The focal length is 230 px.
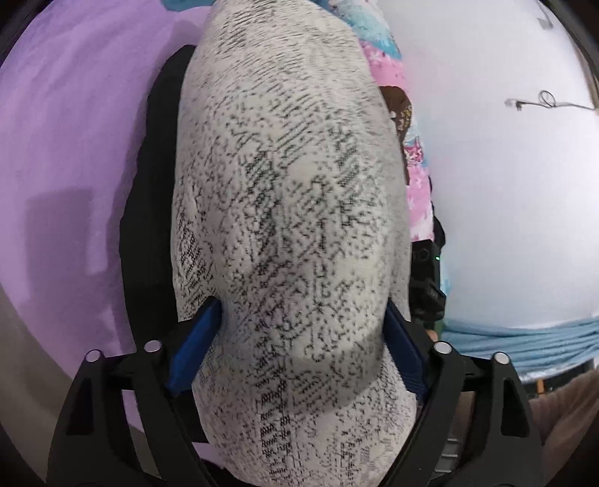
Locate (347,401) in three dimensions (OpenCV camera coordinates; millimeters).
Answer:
(26, 78, 95)

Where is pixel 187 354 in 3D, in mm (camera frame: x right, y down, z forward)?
(-40, 40, 71)

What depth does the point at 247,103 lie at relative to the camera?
3.62 inches

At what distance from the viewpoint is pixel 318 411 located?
92mm

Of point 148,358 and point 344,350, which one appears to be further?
point 344,350

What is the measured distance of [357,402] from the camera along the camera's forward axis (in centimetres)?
9.7

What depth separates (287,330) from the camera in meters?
0.09

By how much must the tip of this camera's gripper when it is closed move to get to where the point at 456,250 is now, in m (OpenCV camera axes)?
(1.078, 0.000, 1.157)

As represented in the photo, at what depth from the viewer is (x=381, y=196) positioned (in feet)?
0.32

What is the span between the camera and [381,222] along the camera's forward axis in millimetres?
96

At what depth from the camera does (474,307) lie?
4.477ft

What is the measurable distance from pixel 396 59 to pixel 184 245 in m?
1.28

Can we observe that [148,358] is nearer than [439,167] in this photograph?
Yes

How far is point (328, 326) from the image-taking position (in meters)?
0.09

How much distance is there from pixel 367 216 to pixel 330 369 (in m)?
0.07

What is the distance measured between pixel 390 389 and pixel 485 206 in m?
1.47

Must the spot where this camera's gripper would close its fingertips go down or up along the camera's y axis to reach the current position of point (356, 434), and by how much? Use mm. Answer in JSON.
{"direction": "down", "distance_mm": 67}

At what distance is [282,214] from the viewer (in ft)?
0.31

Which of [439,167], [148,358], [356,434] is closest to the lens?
[148,358]

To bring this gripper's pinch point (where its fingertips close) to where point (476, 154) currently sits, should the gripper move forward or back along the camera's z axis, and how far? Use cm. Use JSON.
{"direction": "forward", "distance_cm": 80.1}

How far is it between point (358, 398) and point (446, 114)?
1382 mm

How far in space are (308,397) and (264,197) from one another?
93mm

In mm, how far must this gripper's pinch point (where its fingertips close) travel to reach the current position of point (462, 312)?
1938

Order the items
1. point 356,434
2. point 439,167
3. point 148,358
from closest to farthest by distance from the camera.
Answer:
point 148,358, point 356,434, point 439,167

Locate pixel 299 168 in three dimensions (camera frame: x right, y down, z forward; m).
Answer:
(0.001, -0.032, 0.093)

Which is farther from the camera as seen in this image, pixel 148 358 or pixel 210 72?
pixel 210 72

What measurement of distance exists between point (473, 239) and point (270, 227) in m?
1.59
